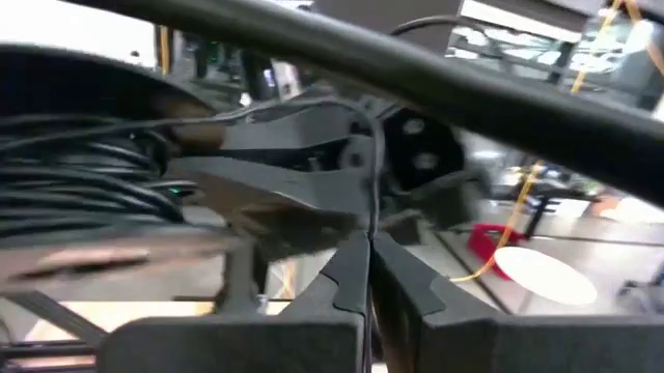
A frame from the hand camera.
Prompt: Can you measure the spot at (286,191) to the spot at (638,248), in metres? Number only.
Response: 4.92

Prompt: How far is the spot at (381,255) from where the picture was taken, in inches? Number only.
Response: 3

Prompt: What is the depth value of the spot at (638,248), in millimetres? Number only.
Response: 3678

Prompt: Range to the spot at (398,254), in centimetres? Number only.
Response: 9

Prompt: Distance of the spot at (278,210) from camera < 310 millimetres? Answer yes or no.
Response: yes

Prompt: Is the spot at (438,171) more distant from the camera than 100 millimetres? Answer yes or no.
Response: yes

